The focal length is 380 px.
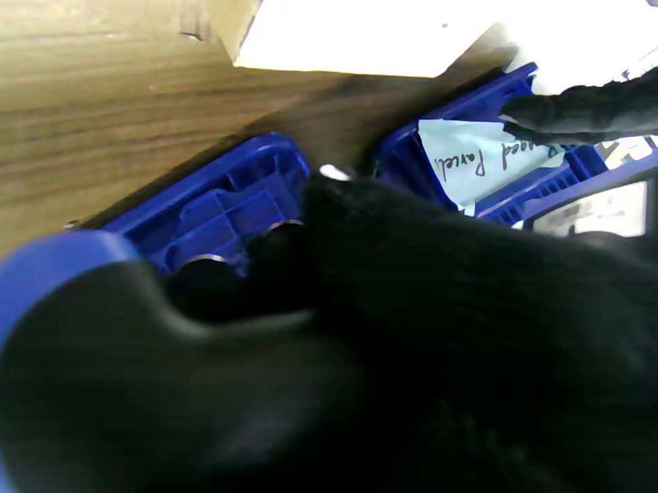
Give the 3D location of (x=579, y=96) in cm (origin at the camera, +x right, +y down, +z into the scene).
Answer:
(14.0, -8.4, 19.9)

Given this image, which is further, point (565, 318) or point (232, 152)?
point (232, 152)

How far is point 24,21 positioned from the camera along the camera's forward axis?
0.12 metres

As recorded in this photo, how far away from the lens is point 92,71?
147 millimetres

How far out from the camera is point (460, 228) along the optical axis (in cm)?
7.4

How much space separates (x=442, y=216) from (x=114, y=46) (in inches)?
5.50

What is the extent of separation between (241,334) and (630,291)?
7.1 centimetres

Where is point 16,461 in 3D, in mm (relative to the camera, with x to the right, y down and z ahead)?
(-46, 32, 57)

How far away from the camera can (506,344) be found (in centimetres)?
6.4

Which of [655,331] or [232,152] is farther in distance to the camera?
[232,152]

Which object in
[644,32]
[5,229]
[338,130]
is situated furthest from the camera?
[644,32]

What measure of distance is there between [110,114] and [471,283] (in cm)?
17.4

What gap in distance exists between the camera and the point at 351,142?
340mm

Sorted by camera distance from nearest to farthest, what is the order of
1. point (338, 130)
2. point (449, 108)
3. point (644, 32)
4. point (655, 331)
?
1. point (655, 331)
2. point (338, 130)
3. point (449, 108)
4. point (644, 32)

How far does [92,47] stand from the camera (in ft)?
0.45

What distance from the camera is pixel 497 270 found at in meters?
0.07

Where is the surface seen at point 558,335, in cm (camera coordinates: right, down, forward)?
(3.9, 1.5, 6.1)

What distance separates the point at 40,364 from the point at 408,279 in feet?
0.22

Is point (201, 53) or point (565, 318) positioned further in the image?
point (201, 53)

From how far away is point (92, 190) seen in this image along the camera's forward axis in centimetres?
21.5

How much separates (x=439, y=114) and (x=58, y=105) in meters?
0.29

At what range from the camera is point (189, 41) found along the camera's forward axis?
15.6 cm

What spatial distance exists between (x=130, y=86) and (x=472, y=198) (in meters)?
0.28
